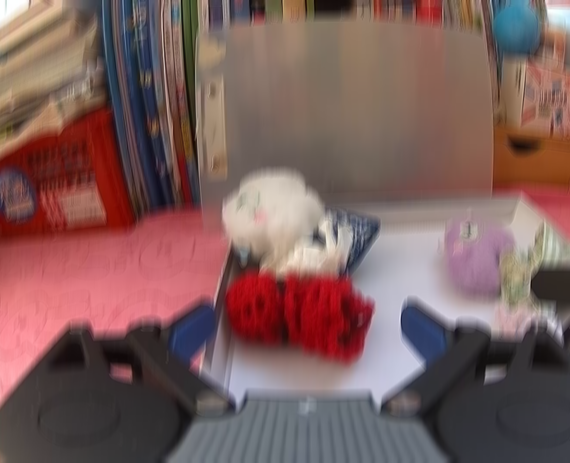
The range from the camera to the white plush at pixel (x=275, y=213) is 22.6 cm.
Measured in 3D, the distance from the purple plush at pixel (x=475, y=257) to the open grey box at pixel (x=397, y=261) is 6.9 cm.
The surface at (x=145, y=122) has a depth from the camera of 31.8 cm.
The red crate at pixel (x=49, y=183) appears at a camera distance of 31.4 cm.
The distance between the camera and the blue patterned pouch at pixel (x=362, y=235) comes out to 23.9 cm.
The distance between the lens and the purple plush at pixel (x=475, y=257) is 21.4 cm.
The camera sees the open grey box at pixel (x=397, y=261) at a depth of 26.3 cm.
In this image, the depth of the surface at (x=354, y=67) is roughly 29.3 cm.
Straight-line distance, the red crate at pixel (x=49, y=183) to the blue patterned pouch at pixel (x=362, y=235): 35.7 cm.
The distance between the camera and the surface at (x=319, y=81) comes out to 29.9 cm.
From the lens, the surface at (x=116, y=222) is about 34.0 cm away.
